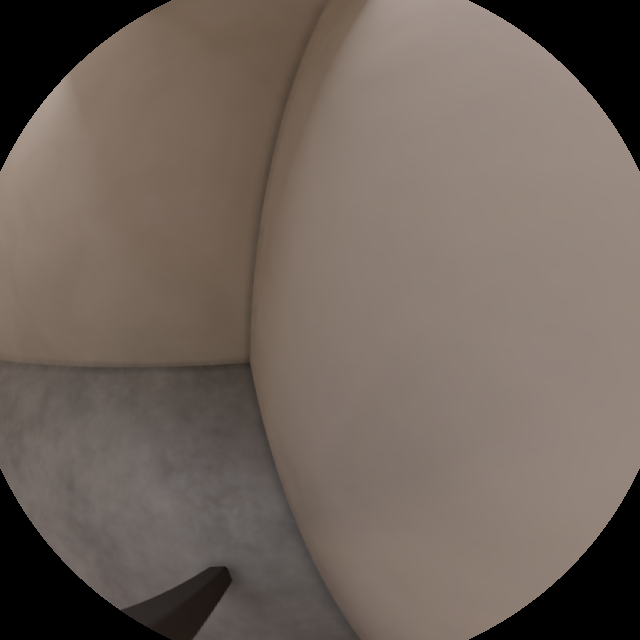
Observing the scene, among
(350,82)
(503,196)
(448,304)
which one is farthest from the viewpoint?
(350,82)

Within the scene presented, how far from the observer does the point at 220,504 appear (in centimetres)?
39.9

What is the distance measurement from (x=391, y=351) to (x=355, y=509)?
179 mm

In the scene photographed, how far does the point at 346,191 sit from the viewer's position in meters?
0.161

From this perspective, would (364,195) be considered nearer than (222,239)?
Yes

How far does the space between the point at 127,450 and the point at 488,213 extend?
92.1 centimetres

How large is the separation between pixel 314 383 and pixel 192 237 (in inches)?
22.42

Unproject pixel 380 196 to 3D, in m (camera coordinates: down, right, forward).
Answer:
(-0.084, 0.041, 0.124)

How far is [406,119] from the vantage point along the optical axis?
0.087 meters

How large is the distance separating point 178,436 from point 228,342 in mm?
418

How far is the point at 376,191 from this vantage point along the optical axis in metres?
0.127

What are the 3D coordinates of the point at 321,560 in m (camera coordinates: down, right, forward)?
(0.541, 0.003, 0.254)

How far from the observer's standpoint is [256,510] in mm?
416

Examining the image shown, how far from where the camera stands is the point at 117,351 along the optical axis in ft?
1.947

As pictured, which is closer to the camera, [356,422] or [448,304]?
[448,304]

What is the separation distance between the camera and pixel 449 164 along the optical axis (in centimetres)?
7.3

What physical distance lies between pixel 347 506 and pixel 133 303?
0.819m

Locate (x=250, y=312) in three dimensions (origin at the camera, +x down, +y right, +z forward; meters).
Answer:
(-0.028, -0.257, 0.758)

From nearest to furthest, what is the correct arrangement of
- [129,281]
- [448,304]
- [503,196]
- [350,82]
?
[503,196] → [448,304] → [350,82] → [129,281]

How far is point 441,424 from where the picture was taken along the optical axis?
8.8 centimetres

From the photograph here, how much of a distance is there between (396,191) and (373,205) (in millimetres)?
24

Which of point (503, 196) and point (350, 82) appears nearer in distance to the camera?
point (503, 196)

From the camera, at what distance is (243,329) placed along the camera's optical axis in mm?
790
